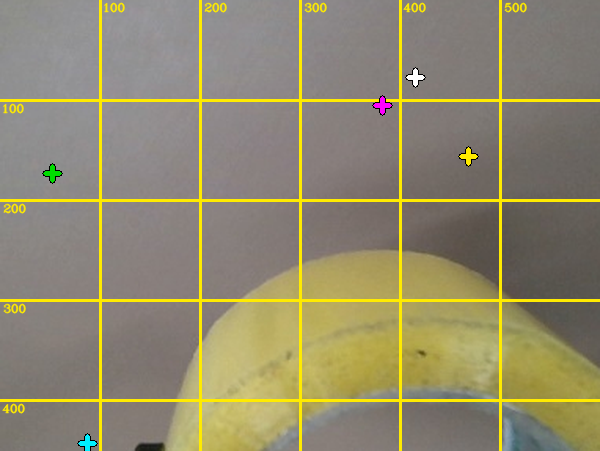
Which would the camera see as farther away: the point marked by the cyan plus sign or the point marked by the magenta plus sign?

the point marked by the cyan plus sign

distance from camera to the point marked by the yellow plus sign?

31.4 cm

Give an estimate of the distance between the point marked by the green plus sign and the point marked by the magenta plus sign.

18.3 cm

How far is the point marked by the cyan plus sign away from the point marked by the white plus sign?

28.8 cm

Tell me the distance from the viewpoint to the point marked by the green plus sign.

33.2 cm

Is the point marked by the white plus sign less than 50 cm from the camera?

yes

